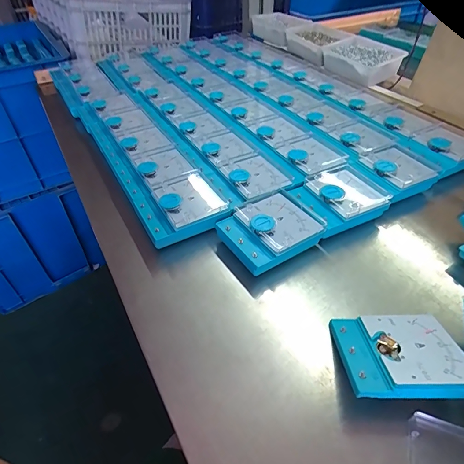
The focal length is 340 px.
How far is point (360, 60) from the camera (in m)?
0.787
